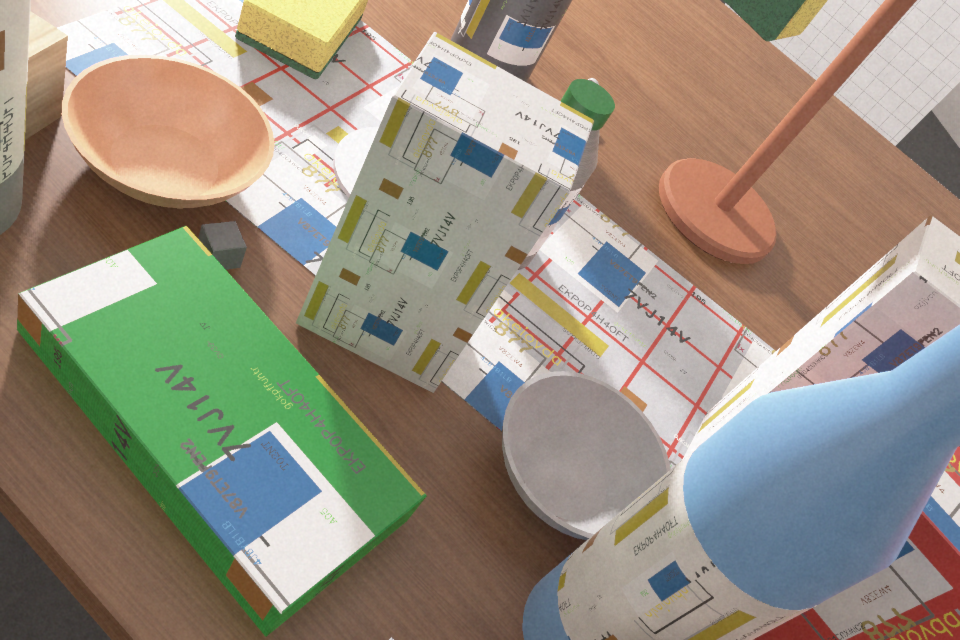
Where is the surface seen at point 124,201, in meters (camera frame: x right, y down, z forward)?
(-0.206, -0.068, 0.522)

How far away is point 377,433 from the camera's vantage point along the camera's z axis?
498 millimetres

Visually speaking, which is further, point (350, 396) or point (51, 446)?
point (350, 396)

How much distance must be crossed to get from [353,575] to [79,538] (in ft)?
0.416

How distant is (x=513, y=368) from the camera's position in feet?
1.853

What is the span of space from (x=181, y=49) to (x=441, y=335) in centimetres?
29.3

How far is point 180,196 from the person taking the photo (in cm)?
49.4

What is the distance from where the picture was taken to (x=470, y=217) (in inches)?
16.89

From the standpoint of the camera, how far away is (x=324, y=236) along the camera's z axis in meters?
0.567

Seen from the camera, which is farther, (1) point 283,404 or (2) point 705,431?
(2) point 705,431

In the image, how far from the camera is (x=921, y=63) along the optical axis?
2350mm

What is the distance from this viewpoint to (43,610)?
117.7 cm

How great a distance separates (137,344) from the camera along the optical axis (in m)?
0.435

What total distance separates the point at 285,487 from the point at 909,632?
0.945 ft

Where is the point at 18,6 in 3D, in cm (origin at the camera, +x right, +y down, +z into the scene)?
(-19.5, -13.3, 38.2)

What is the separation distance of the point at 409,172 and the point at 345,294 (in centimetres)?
9.7

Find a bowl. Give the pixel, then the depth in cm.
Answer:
[167,130], 56.1 cm

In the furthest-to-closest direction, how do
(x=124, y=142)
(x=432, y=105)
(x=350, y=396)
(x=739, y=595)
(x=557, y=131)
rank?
1. (x=124, y=142)
2. (x=350, y=396)
3. (x=557, y=131)
4. (x=432, y=105)
5. (x=739, y=595)
